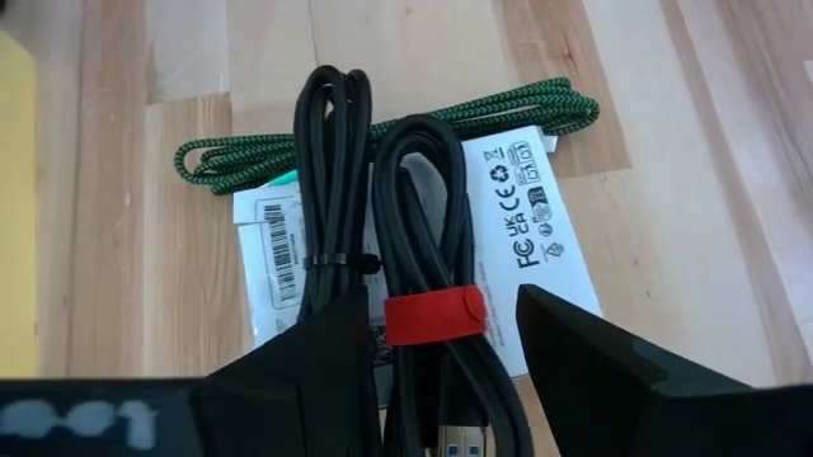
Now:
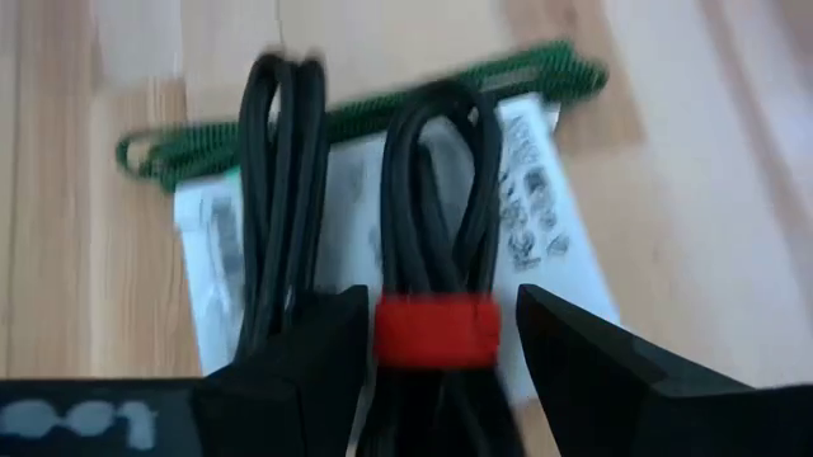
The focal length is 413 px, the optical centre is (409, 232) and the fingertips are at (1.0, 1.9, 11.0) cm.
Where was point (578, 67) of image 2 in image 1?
[573, 104]
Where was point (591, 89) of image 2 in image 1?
[584, 123]
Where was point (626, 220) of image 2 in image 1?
[611, 233]
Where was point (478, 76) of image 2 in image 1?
[486, 105]
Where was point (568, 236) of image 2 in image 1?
[561, 244]
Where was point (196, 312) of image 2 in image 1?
[250, 297]
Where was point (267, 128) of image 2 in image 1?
[324, 130]
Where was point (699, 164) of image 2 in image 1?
[675, 190]
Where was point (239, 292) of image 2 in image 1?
[288, 281]
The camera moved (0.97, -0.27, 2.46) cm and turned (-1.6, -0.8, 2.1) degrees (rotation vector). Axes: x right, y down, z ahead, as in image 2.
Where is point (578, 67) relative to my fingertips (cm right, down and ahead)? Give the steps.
Same point in image 1: (573, 104)
Lens distortion: small
Without the rotation = (573, 104) rotated by (1.6, 0.8, -2.1) degrees = (576, 84)
Disparity in y = 84 − 67 = 17 px
Pixels from centre = 84 − 232 = -148 px
Depth = (focal length × move down − pixels from centre × move ahead) ÷ disparity = (413 × (-0.27) − (-148) × 2.46) ÷ 17 = (-111.51 − (-364.08)) ÷ 17 = 252.57 ÷ 17 = 14.9 cm
Right of the camera = (x − centre x) × depth ÷ focal length = (578 − 409) × 14.9 ÷ 413 = 6.1 cm
Down from the camera = (y − centre y) × depth ÷ focal length = (67 − 232) × 14.9 ÷ 413 = -6.0 cm
Offset = (right, down, depth) − fingertips = (6.1, -6.0, 14.9) − (1.0, 1.9, 11.0) = (5.1, -7.9, 3.9) cm
Would closing now pinch that exact spot? no
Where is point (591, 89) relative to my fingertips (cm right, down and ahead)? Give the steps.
Same point in image 1: (584, 123)
Lens distortion: small, but the shift is too small to rely on once the turn is undone
Depth by eye ≈ 14.8 cm
Right of the camera = (x − centre x) × depth ÷ focal length = (591 − 409) × 14.8 ÷ 413 = 6.5 cm
Down from the camera = (y − centre y) × depth ÷ focal length = (89 − 232) × 14.8 ÷ 413 = -5.1 cm
Offset = (right, down, depth) − fingertips = (6.5, -5.1, 14.8) − (1.0, 1.9, 11.0) = (5.5, -7.0, 3.8) cm
Would closing now pinch that exact spot? no
